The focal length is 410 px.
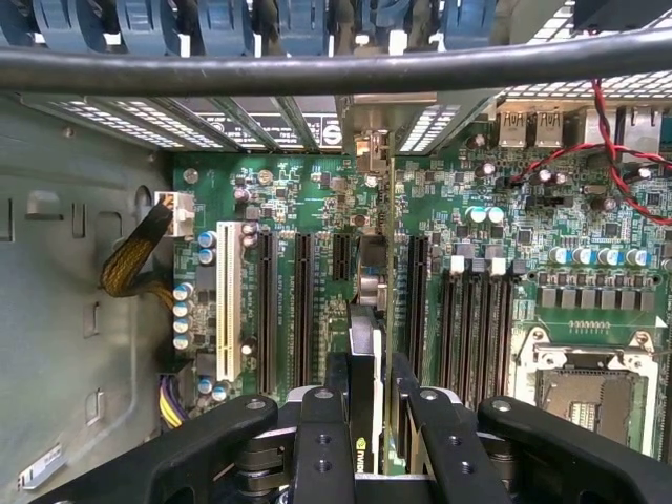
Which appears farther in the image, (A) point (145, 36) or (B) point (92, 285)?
(B) point (92, 285)

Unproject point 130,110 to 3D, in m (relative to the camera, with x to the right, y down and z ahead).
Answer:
(-0.071, -0.050, 0.141)

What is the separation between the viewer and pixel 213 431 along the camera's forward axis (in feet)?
0.303

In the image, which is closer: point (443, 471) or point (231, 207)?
point (443, 471)

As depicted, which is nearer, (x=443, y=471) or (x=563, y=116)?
(x=443, y=471)

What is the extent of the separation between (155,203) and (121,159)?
0.026 meters

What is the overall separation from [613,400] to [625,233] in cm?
9.1

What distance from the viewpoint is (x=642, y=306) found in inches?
8.42

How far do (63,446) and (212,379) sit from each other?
0.081 m

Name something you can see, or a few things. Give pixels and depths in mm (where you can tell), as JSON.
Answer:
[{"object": "green motherboard", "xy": [316, 205], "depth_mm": 227}, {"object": "gpu", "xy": [363, 316]}]

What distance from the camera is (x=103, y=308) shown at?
18.4 centimetres

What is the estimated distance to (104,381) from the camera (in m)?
0.187

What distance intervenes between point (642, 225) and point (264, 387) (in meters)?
0.223

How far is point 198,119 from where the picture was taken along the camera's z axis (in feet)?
0.521

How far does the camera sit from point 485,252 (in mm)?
220

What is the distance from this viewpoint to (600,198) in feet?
0.708

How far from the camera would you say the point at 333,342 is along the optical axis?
9.09 inches

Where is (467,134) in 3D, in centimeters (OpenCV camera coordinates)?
(7.0, -6.4, 21.7)
